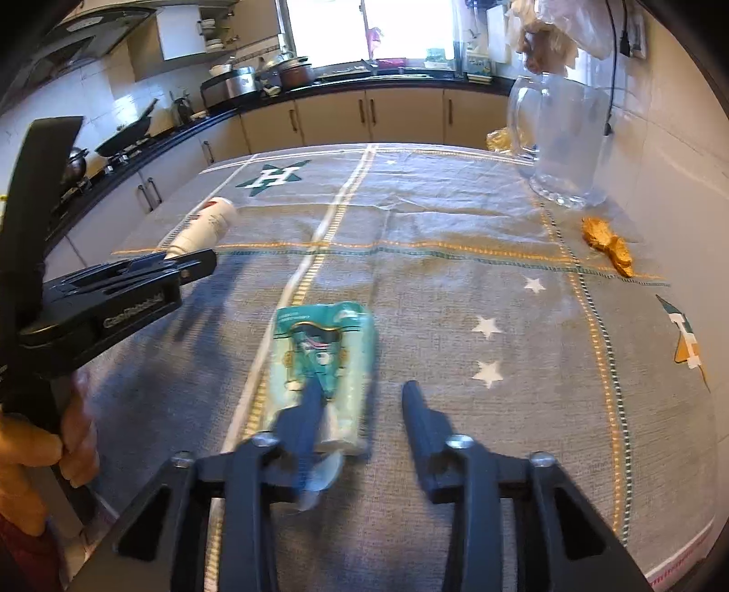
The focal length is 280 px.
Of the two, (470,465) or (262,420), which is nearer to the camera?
(470,465)

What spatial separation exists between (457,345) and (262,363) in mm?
109

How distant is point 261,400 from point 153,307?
72mm

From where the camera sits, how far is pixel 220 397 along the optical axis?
0.453 ft

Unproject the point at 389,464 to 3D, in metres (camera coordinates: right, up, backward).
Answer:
(0.013, -0.066, -0.109)

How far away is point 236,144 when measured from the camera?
123.3cm

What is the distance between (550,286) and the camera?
16.3cm

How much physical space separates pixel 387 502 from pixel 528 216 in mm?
258

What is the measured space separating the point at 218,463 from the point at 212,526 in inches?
2.58

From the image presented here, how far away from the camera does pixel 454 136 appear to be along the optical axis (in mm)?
1087

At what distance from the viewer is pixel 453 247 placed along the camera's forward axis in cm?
19.7

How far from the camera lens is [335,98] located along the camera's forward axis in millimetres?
1065

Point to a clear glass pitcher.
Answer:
(565, 137)

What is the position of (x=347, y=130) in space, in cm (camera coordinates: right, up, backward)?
(-6.1, 93.0, -118.9)

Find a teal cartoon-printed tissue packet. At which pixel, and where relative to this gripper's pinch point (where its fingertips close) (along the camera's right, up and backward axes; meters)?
[326, 360], offset (-0.015, 0.017, 0.010)

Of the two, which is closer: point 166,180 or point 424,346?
point 424,346

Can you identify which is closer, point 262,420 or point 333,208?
point 262,420

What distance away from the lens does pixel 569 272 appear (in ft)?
0.557

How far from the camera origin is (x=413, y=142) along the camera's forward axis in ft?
3.830
